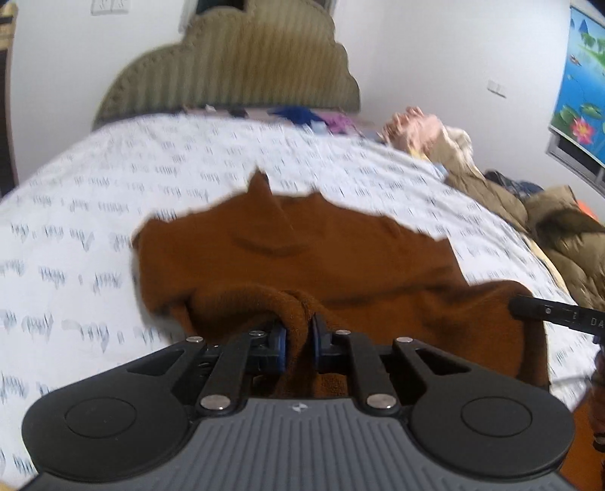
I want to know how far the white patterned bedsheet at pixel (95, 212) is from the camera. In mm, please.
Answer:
297
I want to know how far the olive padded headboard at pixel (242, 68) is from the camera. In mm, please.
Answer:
1246
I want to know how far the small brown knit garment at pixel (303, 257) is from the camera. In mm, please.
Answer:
316
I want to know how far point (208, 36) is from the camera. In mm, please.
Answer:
992
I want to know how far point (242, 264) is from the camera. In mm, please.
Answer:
282
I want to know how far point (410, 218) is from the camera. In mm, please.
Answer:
511
